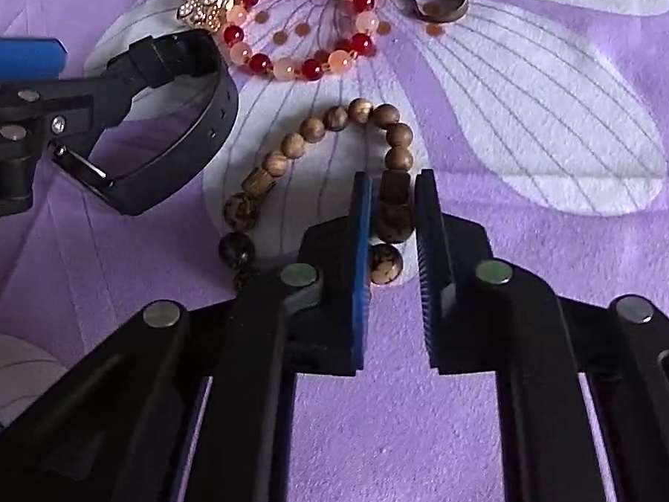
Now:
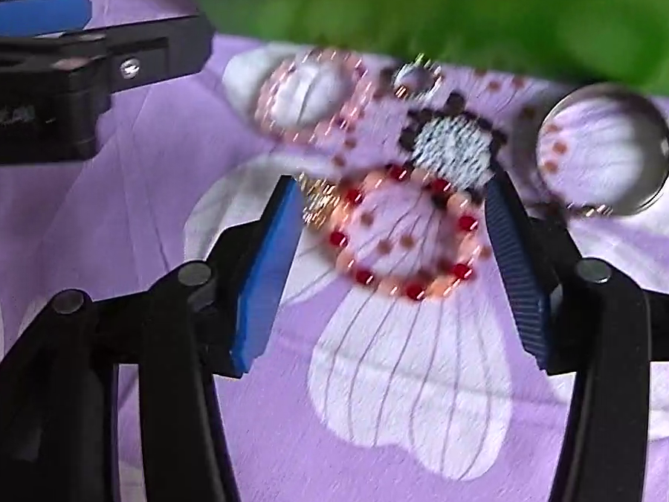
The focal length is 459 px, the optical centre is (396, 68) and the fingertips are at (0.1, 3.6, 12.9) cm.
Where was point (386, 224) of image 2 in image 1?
[281, 18]
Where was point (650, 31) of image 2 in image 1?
out of view
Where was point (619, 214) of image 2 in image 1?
out of view
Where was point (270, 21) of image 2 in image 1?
out of view
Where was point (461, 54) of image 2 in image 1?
out of view
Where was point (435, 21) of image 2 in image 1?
out of view
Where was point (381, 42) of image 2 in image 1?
out of view
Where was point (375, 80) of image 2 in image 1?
out of view
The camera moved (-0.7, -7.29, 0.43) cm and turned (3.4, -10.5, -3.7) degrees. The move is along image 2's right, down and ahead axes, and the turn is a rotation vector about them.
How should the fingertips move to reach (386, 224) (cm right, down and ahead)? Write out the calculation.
In image 1: (281, 18)
Lens distortion: small
With the camera's turn undone = (281, 18) rotated by (-3.4, 10.5, 3.7) degrees = (370, 42)
Disparity in y = 42 − 224 = -182 px
Pixels from centre = 42 − 68 = -26 px
Depth = (focal length × move down − pixels from centre × move ahead) / disparity = (459 × (-7.29) − (-26) × 0.43) / (-182) = (-3346.11 − (-11.18)) / (-182) = -3334.93 / (-182) = 18.3 cm
Right of the camera ≈ -0.4 cm
Down from the camera ≈ 6.5 cm
Offset = (right, down, depth) − fingertips = (-0.4, 6.5, 18.3) − (0.1, 3.6, 12.9) = (-0.5, 2.9, 5.4) cm
If I closed now, would that point be between the fingertips? no
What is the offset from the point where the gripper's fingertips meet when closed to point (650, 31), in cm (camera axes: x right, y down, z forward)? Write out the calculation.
In image 1: out of view, so can't triangulate
Estimated depth ≈ 15.1 cm
Right of the camera ≈ 9.4 cm
Down from the camera ≈ -1.4 cm
Offset = (right, down, depth) − fingertips = (9.4, -1.4, 15.1) − (0.1, 3.6, 12.9) = (9.3, -5.0, 2.2) cm
If I closed now, would that point be between the fingertips? no
